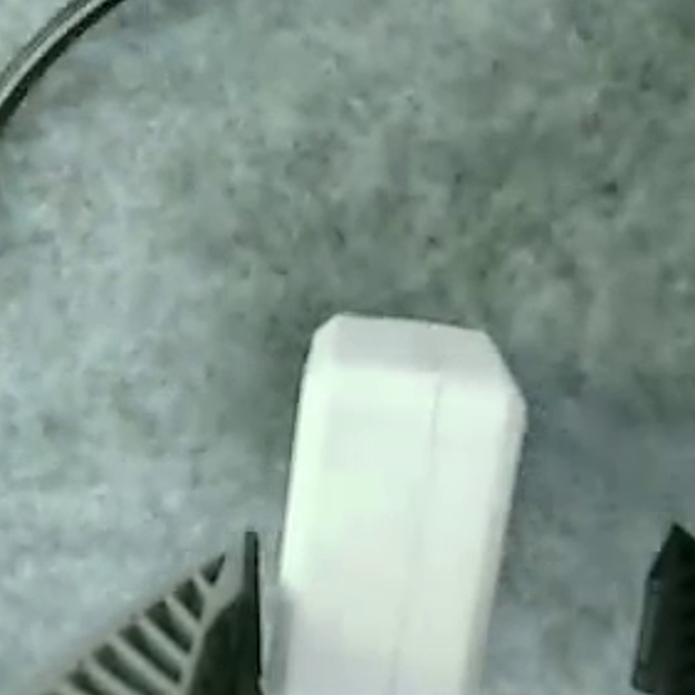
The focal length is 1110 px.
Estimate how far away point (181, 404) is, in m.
0.138
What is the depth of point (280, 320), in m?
0.135
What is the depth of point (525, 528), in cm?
13.5
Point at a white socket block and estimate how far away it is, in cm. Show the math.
Position in the image: (414, 411)
Endpoints: (280, 566), (493, 597)
Span in the image = sqrt((493 - 280)^2 + (597 - 566)^2) = 215 px
Actual span ≈ 2.3 cm
Distance from the camera = focal length * actual span / span in the image = 1110 * 2.3 / 215 = 11.9 cm
